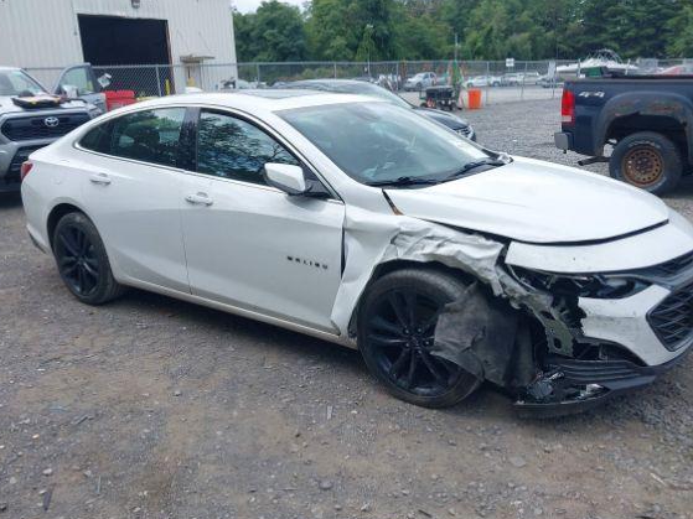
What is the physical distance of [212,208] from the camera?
4184mm

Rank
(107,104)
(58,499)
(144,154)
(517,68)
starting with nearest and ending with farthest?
(58,499), (144,154), (107,104), (517,68)

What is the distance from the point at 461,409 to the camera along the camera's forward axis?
3.57m

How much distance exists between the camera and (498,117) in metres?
23.0

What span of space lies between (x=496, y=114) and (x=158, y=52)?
15926 millimetres

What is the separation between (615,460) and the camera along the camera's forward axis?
10.2ft

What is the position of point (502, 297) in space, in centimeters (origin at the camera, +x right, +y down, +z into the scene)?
(75, 19, 322)

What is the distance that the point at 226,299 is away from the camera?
432 centimetres

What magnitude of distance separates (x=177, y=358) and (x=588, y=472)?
259cm

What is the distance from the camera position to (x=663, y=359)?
3200mm

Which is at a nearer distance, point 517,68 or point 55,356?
point 55,356

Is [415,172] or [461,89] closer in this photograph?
[415,172]

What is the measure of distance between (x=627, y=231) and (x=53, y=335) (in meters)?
3.87

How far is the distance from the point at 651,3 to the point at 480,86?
57.7m

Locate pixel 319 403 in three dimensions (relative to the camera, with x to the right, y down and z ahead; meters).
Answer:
(-0.15, 0.80, 3.72)

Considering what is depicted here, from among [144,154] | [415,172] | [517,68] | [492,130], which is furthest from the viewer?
[517,68]

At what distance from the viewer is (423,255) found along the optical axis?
134 inches

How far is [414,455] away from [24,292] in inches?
160

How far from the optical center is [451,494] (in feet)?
9.60

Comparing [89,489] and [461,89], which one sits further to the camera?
[461,89]

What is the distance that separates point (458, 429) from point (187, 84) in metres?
23.5

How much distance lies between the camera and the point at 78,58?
2428 centimetres

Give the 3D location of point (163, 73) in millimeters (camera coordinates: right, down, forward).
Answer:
(-6038, -6124, 22075)
